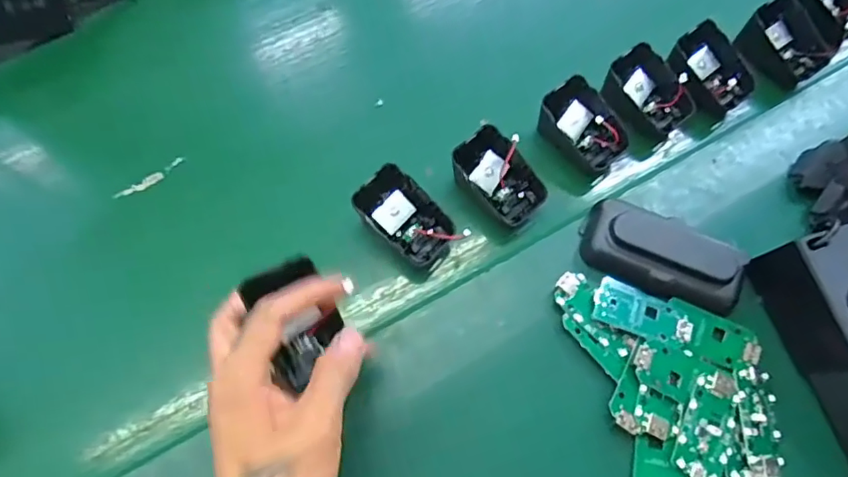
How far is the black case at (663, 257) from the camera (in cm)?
36.4
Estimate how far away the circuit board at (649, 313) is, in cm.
35.4
